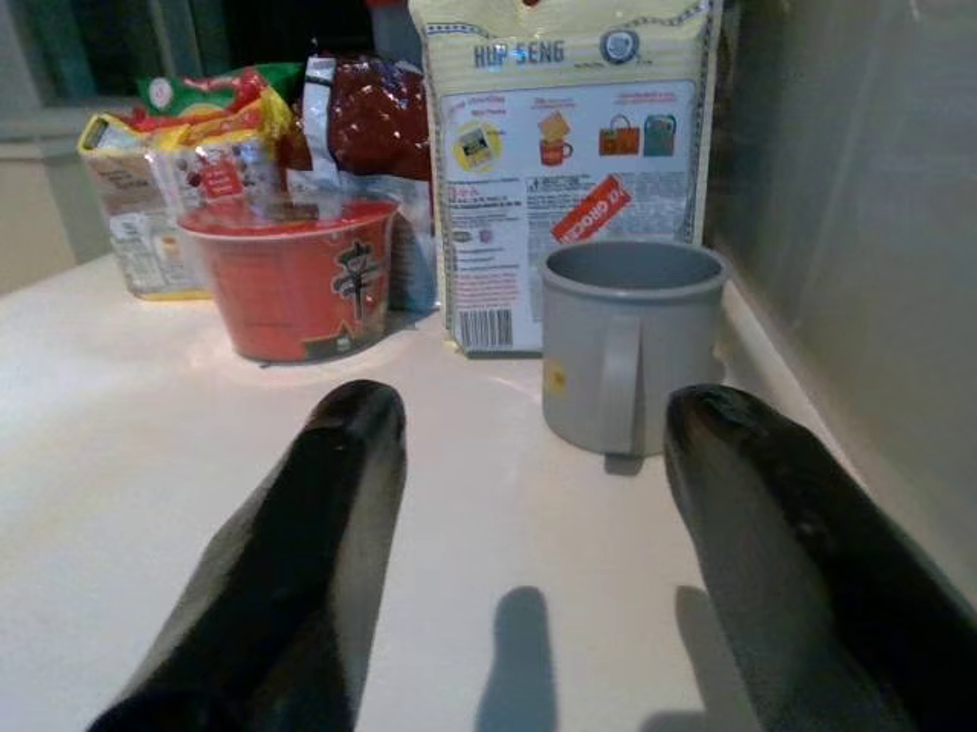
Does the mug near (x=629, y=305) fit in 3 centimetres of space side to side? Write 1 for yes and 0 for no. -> 0
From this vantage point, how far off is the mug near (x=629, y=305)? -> 23.9 centimetres.
